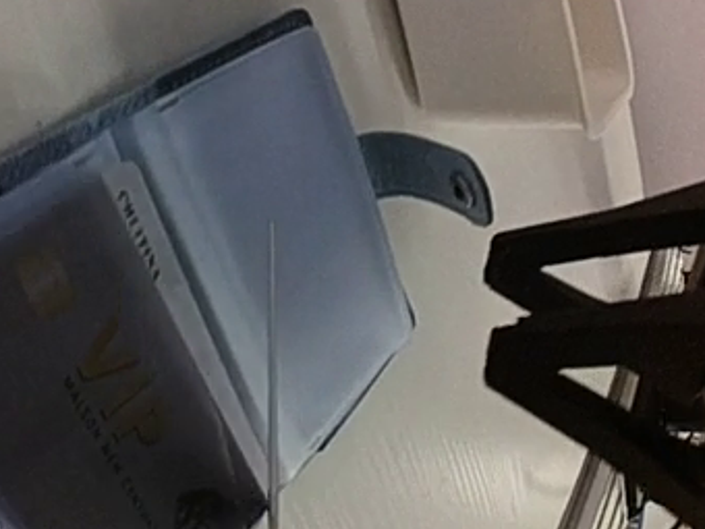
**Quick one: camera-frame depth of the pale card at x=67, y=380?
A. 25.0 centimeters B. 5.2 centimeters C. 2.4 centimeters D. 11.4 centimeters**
D.

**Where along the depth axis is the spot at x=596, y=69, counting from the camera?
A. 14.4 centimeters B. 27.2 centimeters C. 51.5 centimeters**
B.

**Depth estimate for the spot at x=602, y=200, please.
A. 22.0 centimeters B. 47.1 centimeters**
B.

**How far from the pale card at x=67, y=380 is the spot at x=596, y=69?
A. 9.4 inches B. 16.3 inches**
A.

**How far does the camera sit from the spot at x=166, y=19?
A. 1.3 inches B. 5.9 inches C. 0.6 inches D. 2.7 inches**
B.

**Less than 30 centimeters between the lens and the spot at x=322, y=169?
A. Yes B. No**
A.

